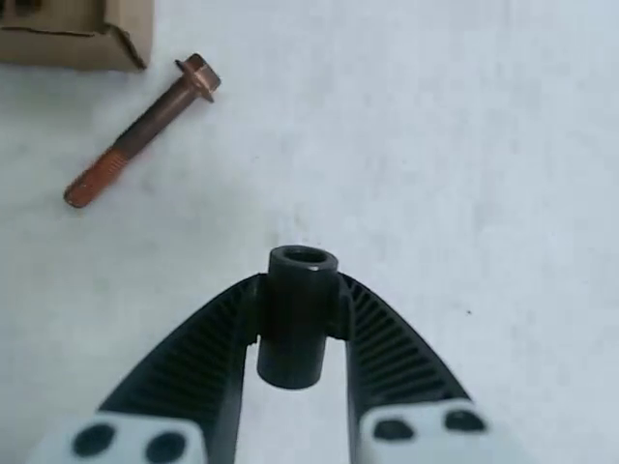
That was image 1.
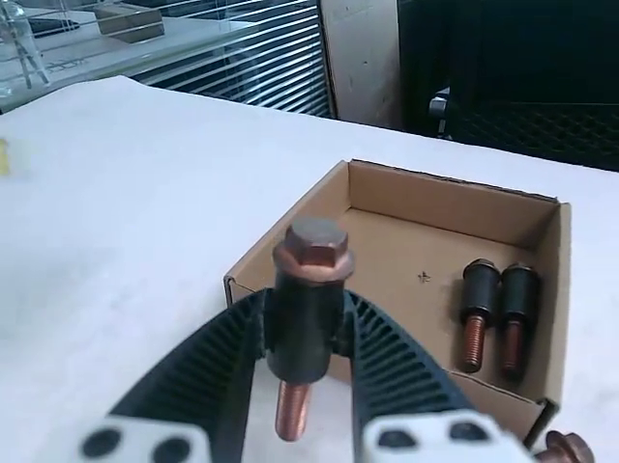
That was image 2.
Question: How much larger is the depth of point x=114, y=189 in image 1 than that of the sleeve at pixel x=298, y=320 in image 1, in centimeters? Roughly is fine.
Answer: The gap is 6 centimetres.

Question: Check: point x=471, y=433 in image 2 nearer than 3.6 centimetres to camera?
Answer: No

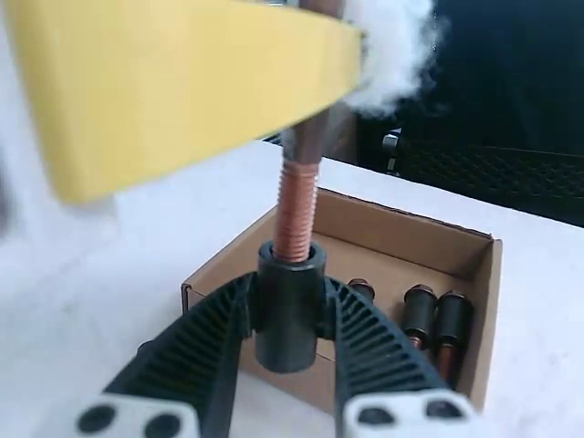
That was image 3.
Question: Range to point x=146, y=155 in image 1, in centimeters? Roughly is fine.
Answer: 18 centimetres from the camera.

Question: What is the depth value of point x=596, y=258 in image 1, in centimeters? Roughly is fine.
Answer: 19 centimetres from the camera.

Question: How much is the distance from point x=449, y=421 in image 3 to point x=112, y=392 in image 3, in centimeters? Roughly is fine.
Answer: approx 6 centimetres

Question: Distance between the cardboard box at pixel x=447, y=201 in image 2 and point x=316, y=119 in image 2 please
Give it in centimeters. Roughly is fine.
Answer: It's about 24 centimetres.

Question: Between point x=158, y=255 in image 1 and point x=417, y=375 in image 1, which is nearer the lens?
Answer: Point x=417, y=375 in image 1, I think.

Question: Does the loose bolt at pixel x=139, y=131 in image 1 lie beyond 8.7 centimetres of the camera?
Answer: Yes

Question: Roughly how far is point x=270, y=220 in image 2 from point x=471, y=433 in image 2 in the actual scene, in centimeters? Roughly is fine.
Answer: Somewhere around 27 centimetres.

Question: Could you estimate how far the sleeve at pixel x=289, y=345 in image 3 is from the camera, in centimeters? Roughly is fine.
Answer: That's 12 centimetres.

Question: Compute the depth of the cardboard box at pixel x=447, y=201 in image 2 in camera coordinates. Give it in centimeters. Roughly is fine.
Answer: Maybe 31 centimetres.

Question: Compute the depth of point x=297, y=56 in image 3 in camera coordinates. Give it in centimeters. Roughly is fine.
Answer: Maybe 7 centimetres.

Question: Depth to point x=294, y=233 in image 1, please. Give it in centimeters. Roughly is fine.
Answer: About 18 centimetres from the camera.

